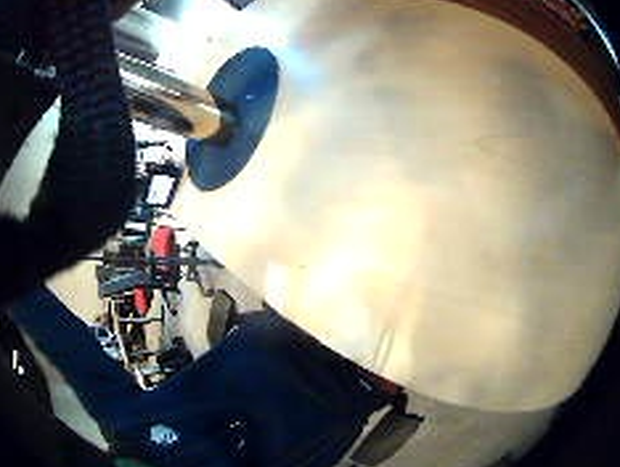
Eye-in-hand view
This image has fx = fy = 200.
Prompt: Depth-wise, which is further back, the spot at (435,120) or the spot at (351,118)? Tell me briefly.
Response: Looks like the spot at (351,118).

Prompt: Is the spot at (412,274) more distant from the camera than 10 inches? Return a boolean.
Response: False

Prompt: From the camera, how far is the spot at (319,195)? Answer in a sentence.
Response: It's about 9.1 inches away.

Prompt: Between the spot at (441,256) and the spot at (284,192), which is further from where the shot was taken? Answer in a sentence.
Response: The spot at (284,192) is farther.

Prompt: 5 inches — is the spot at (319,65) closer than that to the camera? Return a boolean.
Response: False

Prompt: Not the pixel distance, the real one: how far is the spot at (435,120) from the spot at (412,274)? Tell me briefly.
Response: Around 5.4 inches, point to point.

